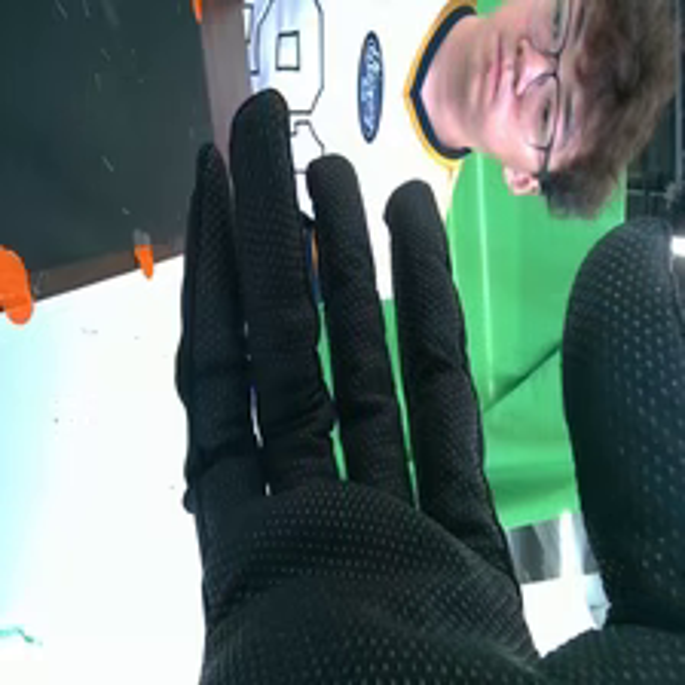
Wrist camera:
Can you tell how far the spot at pixel (573, 490) is from the camera (centimetres)? Roughly is fine.
Answer: about 153cm
Along the viewing direction, how far away is the spot at pixel (172, 603) (centimetres)? Roughly is fine.
Answer: about 22cm
How far off is the spot at pixel (53, 451) from whoever took this picture (centimetres)? Roughly is fine.
Answer: about 16cm
the depth at the spot at pixel (539, 392) (centimetres)? Roughly is fine.
Answer: about 148cm
Out of the spot at pixel (38, 209) and the spot at pixel (120, 634), which is closer in?
Answer: the spot at pixel (38, 209)
What's the depth of the spot at pixel (62, 273) in this frame (centimetres)? Roughly is fine.
Answer: about 17cm
How far is the spot at pixel (539, 392) from the spot at pixel (573, 490) (centimetres)? Roughly is fine.
Answer: about 31cm
